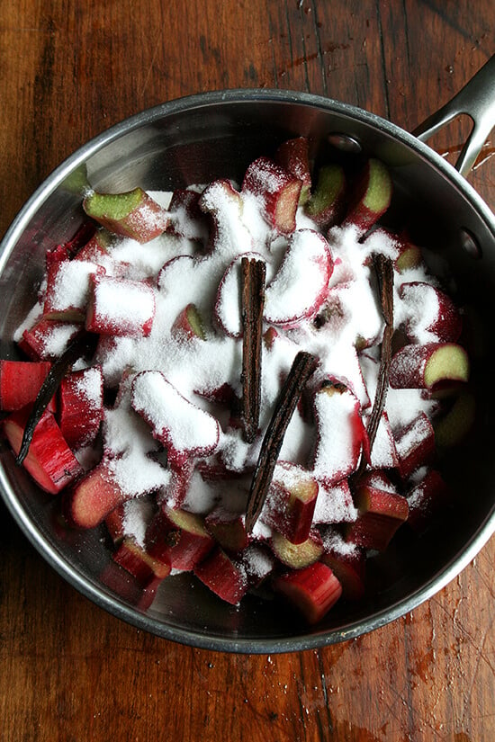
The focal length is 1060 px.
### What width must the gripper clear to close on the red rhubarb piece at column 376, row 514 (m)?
0.024 m

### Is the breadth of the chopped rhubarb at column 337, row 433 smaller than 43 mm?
Yes

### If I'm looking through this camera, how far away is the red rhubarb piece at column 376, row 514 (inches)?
20.4 in

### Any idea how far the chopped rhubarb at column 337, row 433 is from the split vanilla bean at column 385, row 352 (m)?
0.056 m

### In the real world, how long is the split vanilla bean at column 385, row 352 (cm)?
10.9 cm

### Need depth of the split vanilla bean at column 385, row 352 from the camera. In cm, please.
53.7 cm

